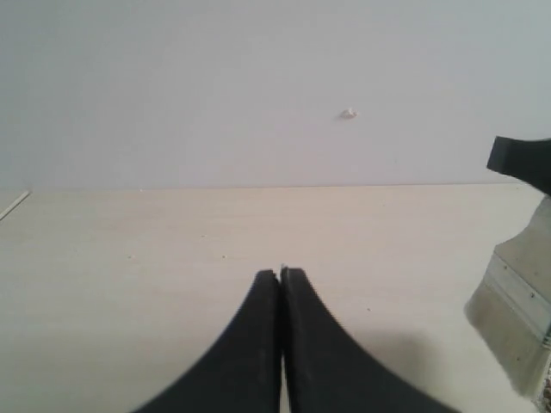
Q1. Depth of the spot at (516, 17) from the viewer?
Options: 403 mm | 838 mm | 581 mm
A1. 581 mm

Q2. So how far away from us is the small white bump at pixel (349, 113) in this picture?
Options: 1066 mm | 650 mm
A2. 650 mm

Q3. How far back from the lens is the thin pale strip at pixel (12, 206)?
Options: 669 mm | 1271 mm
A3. 669 mm

